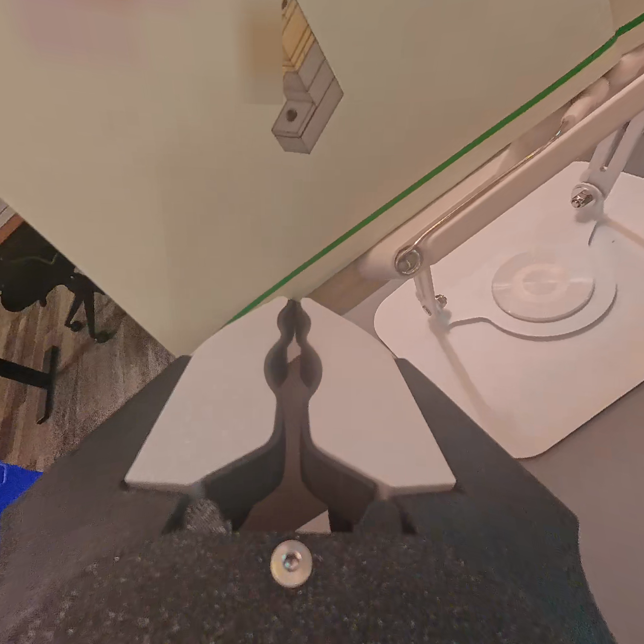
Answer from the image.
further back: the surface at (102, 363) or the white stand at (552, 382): surface at (102, 363)
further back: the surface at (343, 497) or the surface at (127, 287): surface at (127, 287)
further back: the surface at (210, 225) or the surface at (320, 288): surface at (320, 288)
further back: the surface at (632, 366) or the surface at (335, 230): surface at (632, 366)
